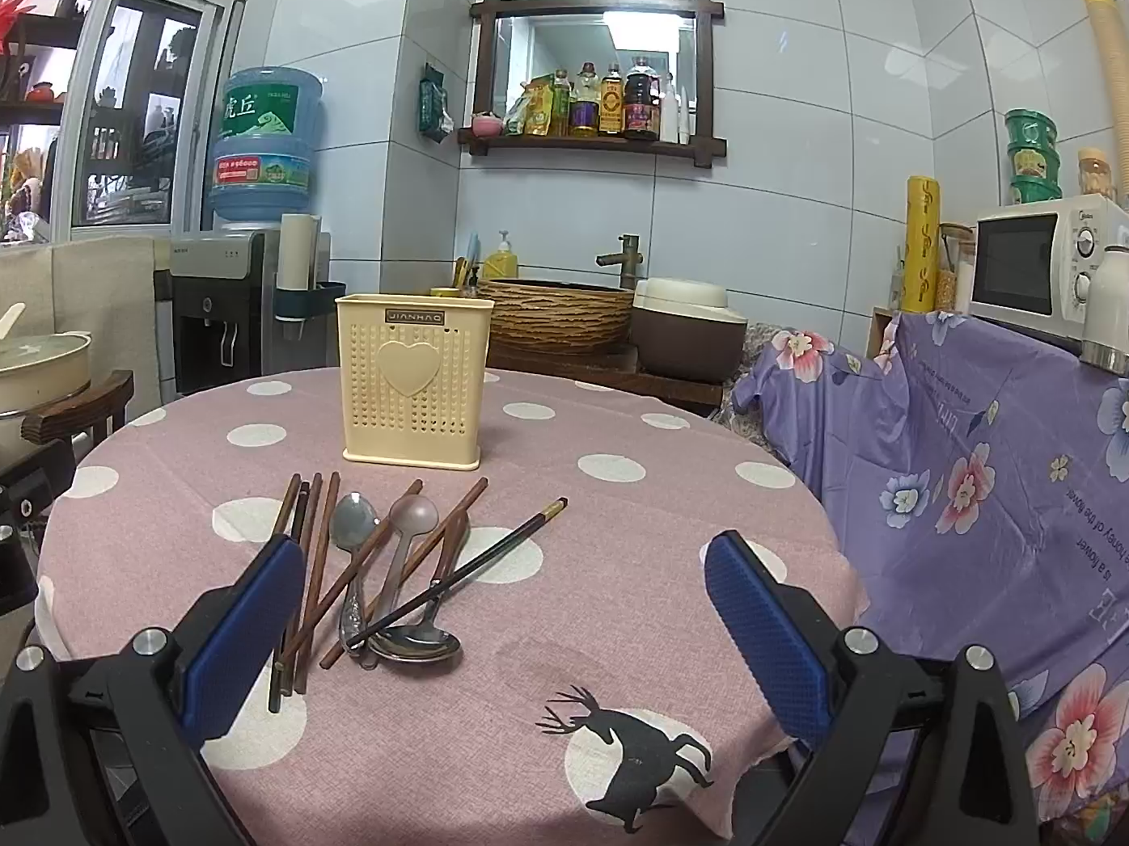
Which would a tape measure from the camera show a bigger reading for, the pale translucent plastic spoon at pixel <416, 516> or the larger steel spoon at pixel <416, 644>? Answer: The pale translucent plastic spoon
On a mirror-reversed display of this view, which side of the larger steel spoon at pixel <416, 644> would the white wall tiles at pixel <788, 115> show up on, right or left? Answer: Left
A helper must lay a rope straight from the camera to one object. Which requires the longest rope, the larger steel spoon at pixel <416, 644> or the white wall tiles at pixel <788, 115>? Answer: The white wall tiles
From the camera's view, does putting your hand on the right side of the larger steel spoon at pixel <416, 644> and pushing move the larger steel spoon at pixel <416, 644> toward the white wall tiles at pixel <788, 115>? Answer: No
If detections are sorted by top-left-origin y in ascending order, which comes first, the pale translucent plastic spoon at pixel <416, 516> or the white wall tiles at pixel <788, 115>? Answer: The white wall tiles
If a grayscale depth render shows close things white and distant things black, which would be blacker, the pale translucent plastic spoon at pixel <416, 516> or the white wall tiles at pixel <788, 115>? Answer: The white wall tiles
